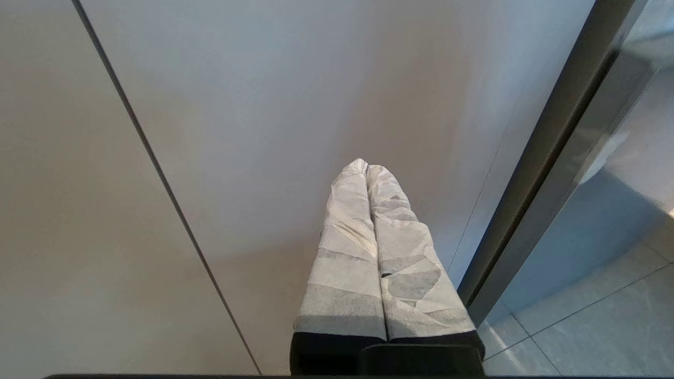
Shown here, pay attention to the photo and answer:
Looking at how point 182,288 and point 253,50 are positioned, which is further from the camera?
point 182,288

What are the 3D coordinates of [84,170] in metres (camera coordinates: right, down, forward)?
(-0.204, -0.015, 0.280)

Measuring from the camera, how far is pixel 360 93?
32.4 centimetres

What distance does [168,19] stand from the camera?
9.75 inches

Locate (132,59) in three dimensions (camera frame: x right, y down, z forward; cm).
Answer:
(-14.7, -9.3, 25.0)

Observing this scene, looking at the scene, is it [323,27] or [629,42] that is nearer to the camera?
[323,27]

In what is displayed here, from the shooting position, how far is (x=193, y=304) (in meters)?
0.411

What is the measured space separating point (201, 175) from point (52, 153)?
0.109m

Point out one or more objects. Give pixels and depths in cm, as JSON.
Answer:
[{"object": "plain pale cabinet door", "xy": [270, 104], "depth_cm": 31.7}]

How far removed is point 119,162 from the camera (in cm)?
28.7

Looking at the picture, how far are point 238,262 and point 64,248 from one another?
0.519 feet

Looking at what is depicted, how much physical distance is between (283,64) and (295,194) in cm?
12.7

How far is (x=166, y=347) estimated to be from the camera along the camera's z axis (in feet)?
1.442

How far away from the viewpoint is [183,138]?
29.8 centimetres

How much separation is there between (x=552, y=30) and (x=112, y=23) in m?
0.428

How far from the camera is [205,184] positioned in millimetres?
327

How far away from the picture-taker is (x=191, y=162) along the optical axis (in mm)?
312
